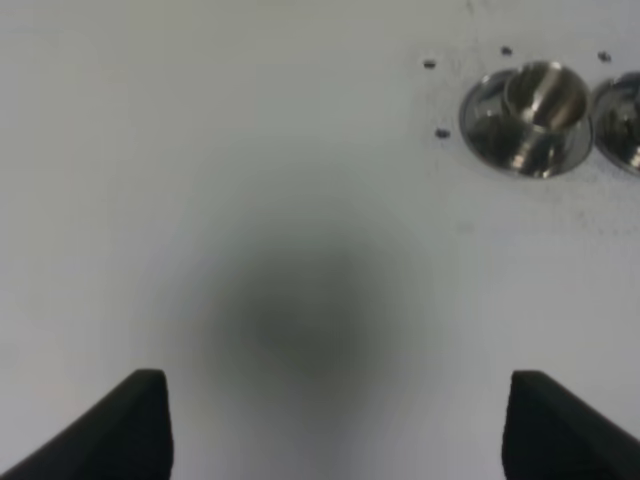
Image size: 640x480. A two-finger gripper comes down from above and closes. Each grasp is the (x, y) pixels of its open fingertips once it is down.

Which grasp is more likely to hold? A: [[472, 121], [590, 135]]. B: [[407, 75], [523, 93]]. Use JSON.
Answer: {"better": "A", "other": "finger_hits_object"}

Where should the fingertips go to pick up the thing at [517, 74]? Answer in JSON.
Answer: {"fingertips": [[470, 114], [590, 137]]}

